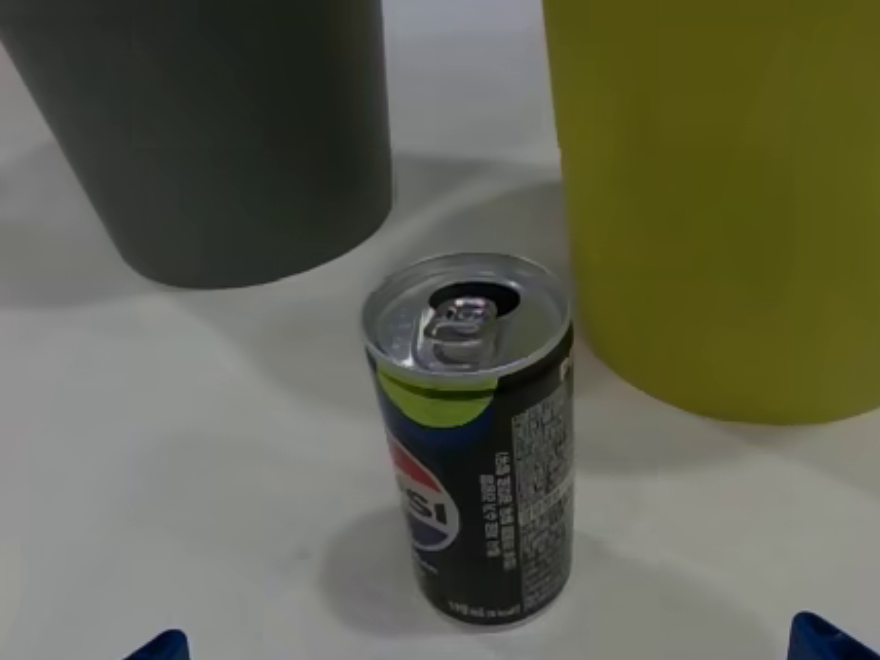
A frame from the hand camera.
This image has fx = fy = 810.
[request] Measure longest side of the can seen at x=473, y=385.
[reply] approx. 11.1 cm
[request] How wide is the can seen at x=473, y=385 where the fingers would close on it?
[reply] approx. 4.7 cm
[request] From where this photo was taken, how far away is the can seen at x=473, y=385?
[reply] approx. 18.3 cm
